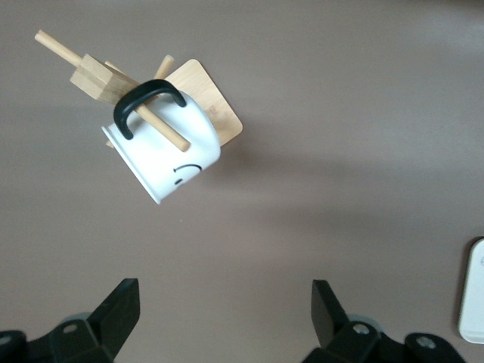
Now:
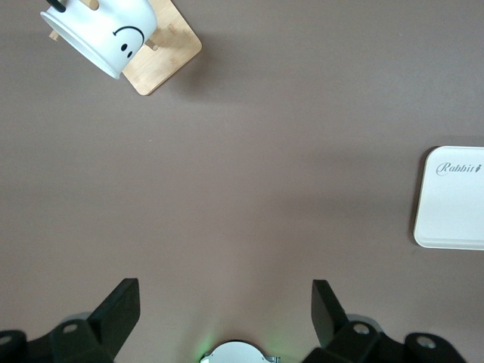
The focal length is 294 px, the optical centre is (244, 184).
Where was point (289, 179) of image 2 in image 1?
[327, 265]
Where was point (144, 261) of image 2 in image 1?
[164, 348]
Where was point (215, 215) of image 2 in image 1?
[247, 300]
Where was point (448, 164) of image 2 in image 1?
out of view
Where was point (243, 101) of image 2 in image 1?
[282, 184]
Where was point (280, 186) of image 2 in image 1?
[318, 272]
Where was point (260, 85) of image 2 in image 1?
[301, 168]
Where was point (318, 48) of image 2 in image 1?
[361, 135]
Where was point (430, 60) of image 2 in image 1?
[473, 151]
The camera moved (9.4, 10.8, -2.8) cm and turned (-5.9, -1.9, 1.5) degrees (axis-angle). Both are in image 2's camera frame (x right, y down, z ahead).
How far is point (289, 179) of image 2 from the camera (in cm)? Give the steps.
Same point in image 1: (327, 265)
Lens distortion: small
Corrected for the turn = (327, 265) rotated by (5.9, 1.9, -1.5) degrees = (337, 232)
Shift in y = 232 - 179 = 53 px
Pixels from centre = 232 - 184 = 48 px
Depth = (focal length · move down - pixels from centre · move ahead) / shift = (294 · 10.8 - 48 · (-2.8)) / 53 = (3175.2 - (-134.4)) / 53 = 3309.6 / 53 = 62.4 cm
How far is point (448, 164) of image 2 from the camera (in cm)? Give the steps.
Same point in image 1: out of view, so can't triangulate
Depth by eye ≈ 59.4 cm
